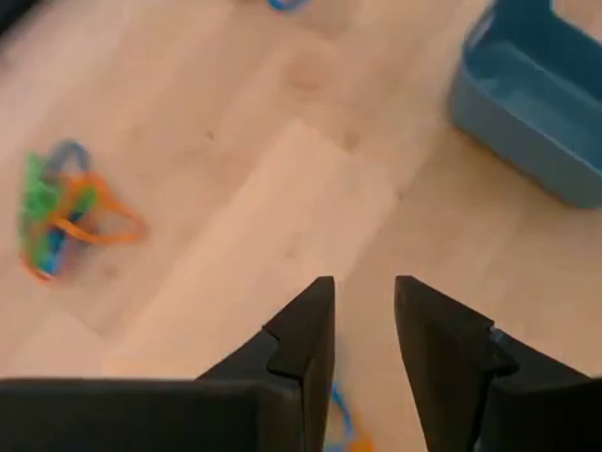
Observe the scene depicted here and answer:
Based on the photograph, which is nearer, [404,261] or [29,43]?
[404,261]

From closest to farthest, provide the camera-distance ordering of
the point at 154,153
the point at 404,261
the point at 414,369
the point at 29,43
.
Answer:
the point at 414,369 → the point at 404,261 → the point at 154,153 → the point at 29,43

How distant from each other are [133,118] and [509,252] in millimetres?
280

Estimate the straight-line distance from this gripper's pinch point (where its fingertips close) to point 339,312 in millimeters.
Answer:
159

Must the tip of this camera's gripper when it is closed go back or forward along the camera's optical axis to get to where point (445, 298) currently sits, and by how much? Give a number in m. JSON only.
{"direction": "back", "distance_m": 0.019}

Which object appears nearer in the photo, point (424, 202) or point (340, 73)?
point (424, 202)

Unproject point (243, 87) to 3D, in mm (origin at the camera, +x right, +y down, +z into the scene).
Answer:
(-41, -101, 300)

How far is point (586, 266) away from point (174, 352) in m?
0.282

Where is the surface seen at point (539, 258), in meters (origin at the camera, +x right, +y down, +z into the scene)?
(0.165, 0.022, 0.269)

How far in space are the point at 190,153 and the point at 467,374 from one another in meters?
0.260

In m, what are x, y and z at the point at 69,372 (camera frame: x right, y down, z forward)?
(-0.143, 0.091, 0.259)

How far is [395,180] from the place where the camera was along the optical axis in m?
0.283

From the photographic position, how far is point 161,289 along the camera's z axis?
27.0 cm

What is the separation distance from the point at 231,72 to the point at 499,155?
20.4 centimetres

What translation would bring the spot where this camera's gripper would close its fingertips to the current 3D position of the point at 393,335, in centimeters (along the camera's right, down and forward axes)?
(4.3, 5.1, 15.1)

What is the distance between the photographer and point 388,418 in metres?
0.249

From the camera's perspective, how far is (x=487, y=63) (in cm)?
29.8

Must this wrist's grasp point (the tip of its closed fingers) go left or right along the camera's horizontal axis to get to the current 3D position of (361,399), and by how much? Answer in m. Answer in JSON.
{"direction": "right", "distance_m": 0.021}

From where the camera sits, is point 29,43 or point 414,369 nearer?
point 414,369

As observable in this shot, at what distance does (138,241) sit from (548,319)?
10.97 inches

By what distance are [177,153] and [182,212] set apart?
0.043 metres

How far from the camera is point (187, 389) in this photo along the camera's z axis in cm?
3.6

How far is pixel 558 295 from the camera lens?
26.3 cm

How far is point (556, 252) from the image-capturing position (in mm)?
270

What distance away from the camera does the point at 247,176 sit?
0.285m

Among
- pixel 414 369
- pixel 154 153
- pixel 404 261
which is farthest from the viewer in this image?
pixel 154 153

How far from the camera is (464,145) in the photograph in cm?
28.8
